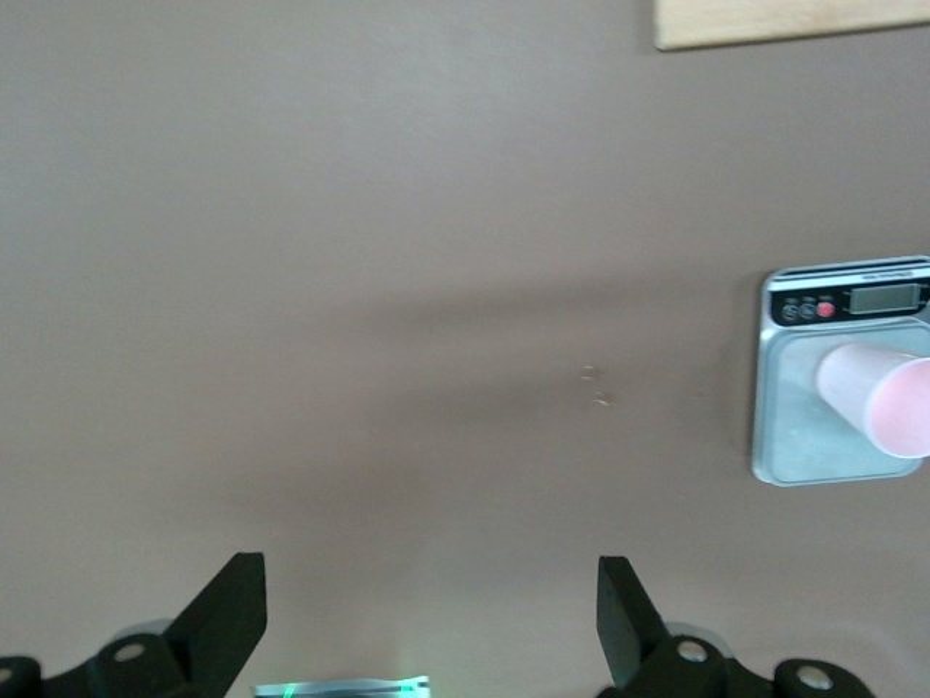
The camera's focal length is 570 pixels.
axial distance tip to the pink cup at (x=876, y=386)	9.4 inches.
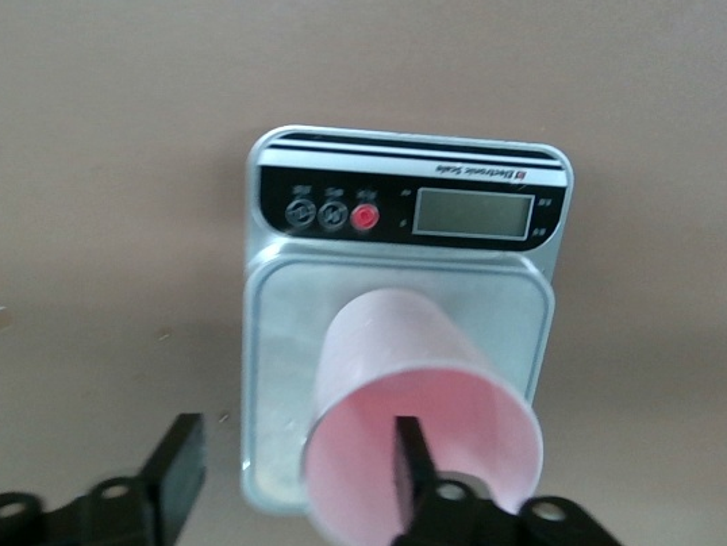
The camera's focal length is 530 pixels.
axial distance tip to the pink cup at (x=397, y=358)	0.6 inches.
